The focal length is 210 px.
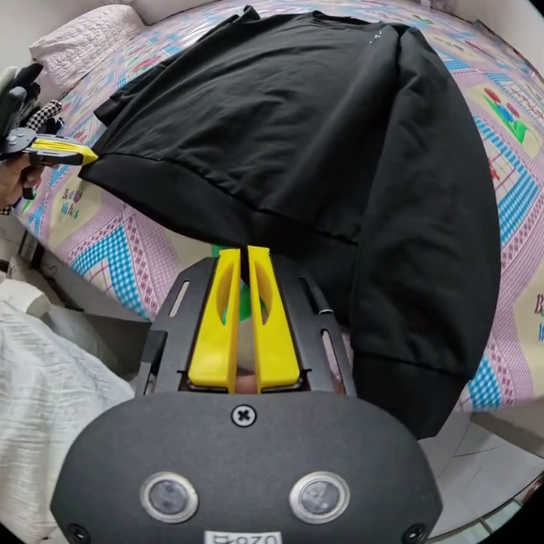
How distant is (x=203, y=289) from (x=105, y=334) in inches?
14.52

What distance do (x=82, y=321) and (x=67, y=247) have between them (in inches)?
5.32

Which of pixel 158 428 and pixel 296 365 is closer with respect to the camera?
pixel 158 428

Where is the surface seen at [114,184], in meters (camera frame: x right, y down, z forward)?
(-0.207, -0.113, 0.215)

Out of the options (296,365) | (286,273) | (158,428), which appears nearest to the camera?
(158,428)

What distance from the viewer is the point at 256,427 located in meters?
0.045

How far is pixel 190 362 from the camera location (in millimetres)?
64

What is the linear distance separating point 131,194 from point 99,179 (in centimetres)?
9.8

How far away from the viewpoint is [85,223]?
0.246 metres

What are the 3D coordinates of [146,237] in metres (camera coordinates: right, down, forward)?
(-0.141, -0.038, 0.210)

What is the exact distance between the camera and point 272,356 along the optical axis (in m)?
0.069

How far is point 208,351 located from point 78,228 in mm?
356

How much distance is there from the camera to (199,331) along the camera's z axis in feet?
0.242

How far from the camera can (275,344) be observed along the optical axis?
7.2 centimetres

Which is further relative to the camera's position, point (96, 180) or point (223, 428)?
point (96, 180)

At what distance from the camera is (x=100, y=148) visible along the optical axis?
245mm

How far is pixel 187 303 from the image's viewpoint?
8.2 centimetres

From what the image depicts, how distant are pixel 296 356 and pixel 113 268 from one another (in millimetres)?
249

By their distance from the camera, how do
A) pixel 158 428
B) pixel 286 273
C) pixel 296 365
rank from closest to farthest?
pixel 158 428 < pixel 296 365 < pixel 286 273

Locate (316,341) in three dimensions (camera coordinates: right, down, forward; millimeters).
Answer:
(16, 25, 74)

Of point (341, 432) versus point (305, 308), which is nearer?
point (341, 432)

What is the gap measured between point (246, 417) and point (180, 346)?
0.110ft

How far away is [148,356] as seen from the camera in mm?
63
